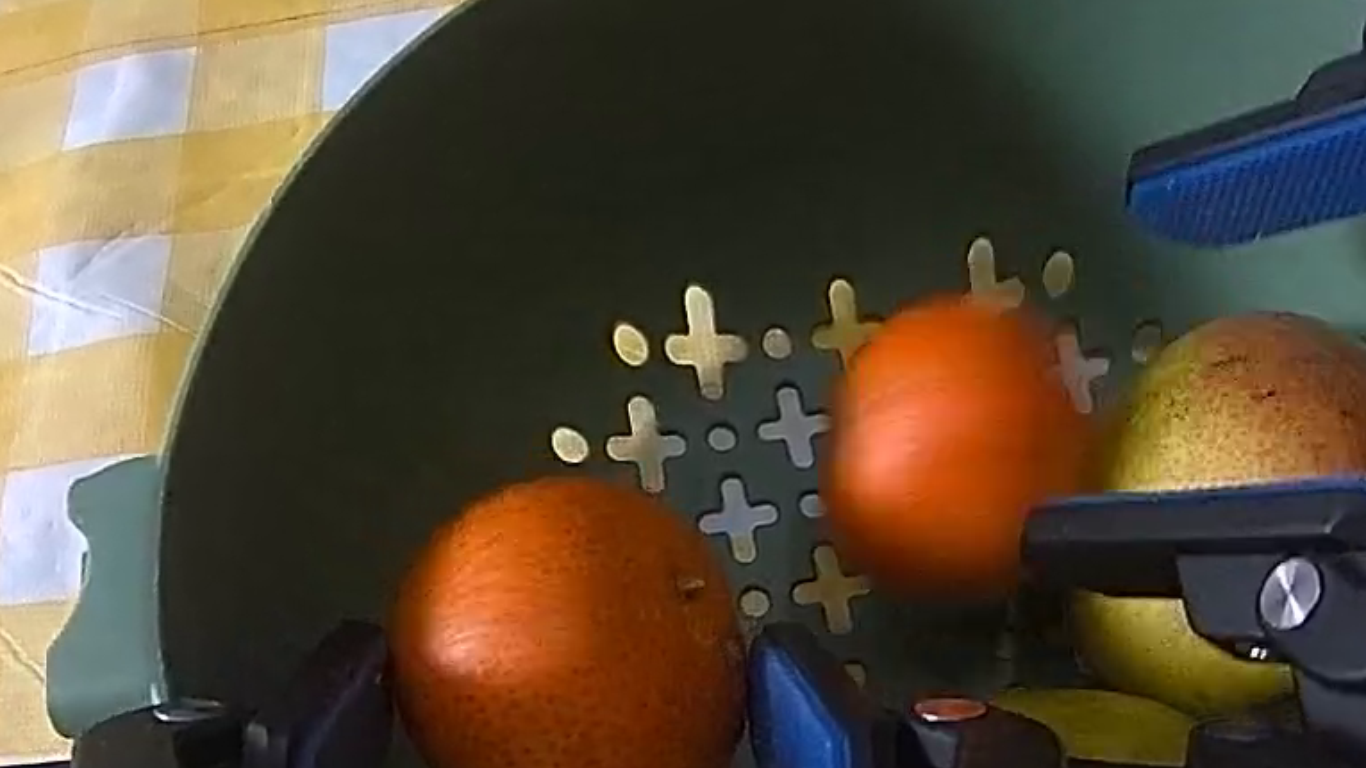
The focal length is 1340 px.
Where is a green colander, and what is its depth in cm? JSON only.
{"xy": [606, 231], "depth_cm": 22.2}
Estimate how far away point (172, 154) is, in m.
0.290
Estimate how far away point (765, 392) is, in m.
0.239
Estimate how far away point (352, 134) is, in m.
0.178
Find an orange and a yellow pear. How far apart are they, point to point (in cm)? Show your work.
Orange: pixel (565, 626), depth ≈ 14.3 cm
Yellow pear: pixel (1250, 399), depth ≈ 16.5 cm
Gap in the image plane ≈ 9.6 cm
Depth gap = 16.5 − 14.3 = 2.2 cm
Straight-line distance = √(gap in the image plane² + depth gap²) = √(9.6² + 2.2²) = 9.8 cm
